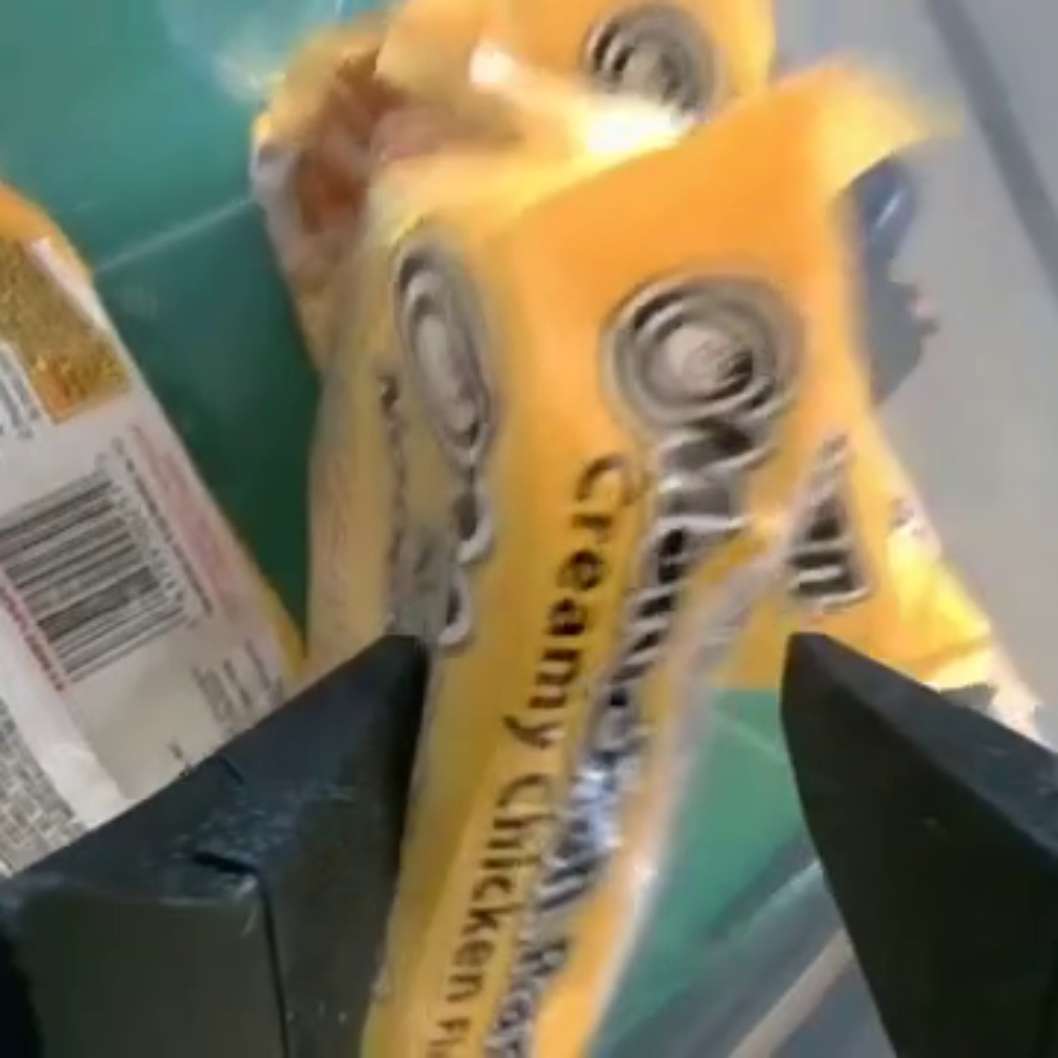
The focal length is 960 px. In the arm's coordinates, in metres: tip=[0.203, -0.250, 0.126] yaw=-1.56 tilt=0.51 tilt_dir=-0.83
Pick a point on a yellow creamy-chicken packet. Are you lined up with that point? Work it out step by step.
Yellow creamy-chicken packet: at (615, 559)
Spot straight below the gripper: (375, 595)
Offset right in the picture ≈ -0.011 m (measured parallel to the ground, though from here the point appears right of the landing spot)
Offset up in the picture ≈ 0.016 m
Picture right, in the arm's axes = (cos(yaw), sin(yaw)) = (cos(-1.56), sin(-1.56)) = (0.011, -1.000)
Picture up, in the arm's axes = (-sin(yaw), cos(yaw)) = (1.000, 0.011)
Move = offset right × picture right + offset up × picture up = -0.011 × (0.011, -1.000) + 0.016 × (1.000, 0.011) = (0.016, 0.011) m
New position = tip + move = (0.203, -0.250) + (0.016, 0.011) = (0.219, -0.239) m
Distance to move = √(0.016² + 0.011²) = 0.019 m
Lined up (within 0.02 m)? 0.019 < 0.02, so yes
